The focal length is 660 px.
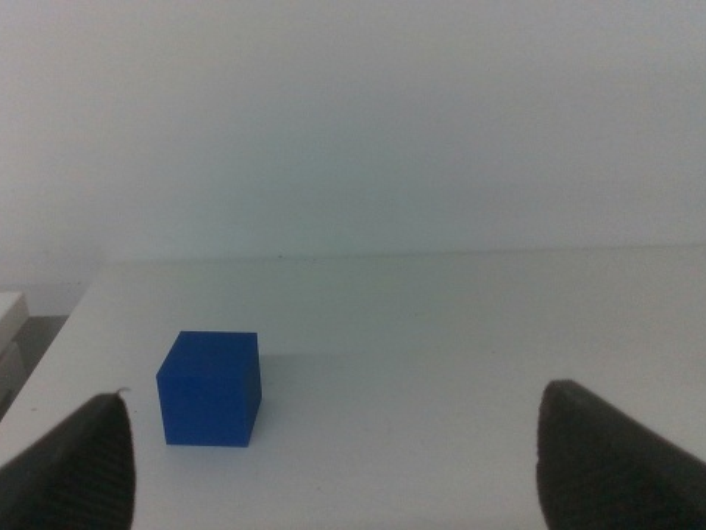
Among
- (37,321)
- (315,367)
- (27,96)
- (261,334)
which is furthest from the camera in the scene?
(37,321)

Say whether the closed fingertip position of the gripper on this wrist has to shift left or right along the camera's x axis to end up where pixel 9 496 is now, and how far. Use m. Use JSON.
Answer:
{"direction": "left", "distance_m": 0.040}

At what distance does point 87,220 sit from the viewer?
2.029 feet

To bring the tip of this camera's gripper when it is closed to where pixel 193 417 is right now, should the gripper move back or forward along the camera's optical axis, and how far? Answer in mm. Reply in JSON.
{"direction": "forward", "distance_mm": 274}

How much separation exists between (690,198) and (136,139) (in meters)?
0.51

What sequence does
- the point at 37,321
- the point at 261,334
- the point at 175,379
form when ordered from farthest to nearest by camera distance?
1. the point at 37,321
2. the point at 261,334
3. the point at 175,379

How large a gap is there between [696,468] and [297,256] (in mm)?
567

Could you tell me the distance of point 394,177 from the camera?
613 millimetres

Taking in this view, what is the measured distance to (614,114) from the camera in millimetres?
597

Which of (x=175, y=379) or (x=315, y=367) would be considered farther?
(x=315, y=367)

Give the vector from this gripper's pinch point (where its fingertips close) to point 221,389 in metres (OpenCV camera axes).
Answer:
(-0.074, 0.043, 0.263)

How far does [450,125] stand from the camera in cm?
59.5

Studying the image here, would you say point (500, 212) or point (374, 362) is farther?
point (500, 212)

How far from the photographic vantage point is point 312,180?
611mm

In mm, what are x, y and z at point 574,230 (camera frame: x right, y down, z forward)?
(210, -33, 645)

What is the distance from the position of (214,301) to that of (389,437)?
229 millimetres

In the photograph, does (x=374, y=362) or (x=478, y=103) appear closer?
(x=374, y=362)

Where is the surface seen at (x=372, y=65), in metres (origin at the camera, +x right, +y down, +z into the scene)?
(0.017, -0.169, 0.569)

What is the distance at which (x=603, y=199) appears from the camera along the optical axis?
24.89 inches

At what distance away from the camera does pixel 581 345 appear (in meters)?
0.50

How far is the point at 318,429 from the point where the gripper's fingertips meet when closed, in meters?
0.31

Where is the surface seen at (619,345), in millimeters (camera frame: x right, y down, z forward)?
(195, 59, 499)

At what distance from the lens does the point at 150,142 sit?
589 millimetres

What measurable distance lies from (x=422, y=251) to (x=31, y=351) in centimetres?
37.2

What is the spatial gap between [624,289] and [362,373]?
0.25 m

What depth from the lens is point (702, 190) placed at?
0.63 metres

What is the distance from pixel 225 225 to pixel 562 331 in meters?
0.31
